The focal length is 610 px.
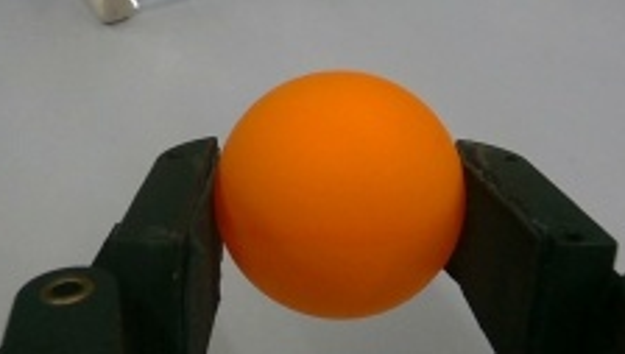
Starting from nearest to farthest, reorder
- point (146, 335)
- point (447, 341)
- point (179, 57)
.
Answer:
point (146, 335) < point (447, 341) < point (179, 57)

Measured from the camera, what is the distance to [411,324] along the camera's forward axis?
0.170 m

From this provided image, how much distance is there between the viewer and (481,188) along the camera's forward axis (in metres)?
0.081

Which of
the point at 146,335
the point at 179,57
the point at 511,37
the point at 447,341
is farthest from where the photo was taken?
the point at 511,37

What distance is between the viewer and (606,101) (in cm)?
23.4

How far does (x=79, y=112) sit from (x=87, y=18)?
46mm

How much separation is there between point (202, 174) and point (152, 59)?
14.3cm

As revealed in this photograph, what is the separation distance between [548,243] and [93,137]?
6.09 inches

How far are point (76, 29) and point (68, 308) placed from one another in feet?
0.591

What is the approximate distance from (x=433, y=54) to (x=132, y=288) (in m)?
0.193

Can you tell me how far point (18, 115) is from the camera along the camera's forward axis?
189 mm

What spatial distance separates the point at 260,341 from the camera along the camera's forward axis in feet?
0.527

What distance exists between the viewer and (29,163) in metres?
0.179

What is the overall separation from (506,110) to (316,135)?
167 mm

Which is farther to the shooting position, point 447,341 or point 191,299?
point 447,341

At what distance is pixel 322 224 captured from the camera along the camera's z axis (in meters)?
0.071

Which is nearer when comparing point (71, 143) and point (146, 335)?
point (146, 335)

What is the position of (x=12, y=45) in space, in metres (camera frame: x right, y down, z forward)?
(-0.105, -0.046, 0.205)

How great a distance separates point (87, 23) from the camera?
0.216 m

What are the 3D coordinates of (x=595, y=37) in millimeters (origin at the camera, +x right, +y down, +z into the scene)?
(118, -59, 256)

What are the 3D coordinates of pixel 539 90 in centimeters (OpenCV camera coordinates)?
(8.6, -3.3, 23.2)

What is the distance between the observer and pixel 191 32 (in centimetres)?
22.1

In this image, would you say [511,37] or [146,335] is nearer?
[146,335]
